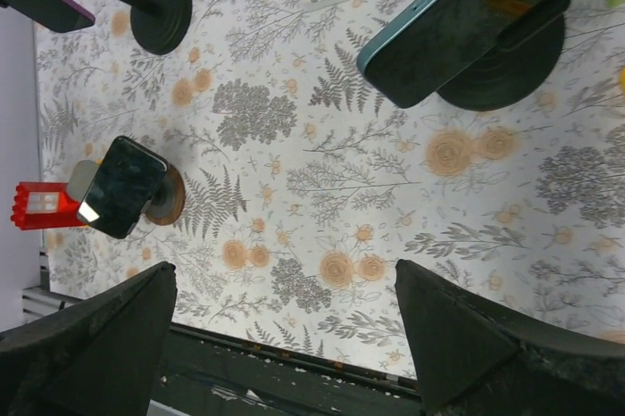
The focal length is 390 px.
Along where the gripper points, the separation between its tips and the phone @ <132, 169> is 27 cm.
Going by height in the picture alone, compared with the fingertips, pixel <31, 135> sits higher.
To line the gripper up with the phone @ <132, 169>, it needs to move 19 cm to the left.
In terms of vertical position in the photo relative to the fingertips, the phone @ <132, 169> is further up.
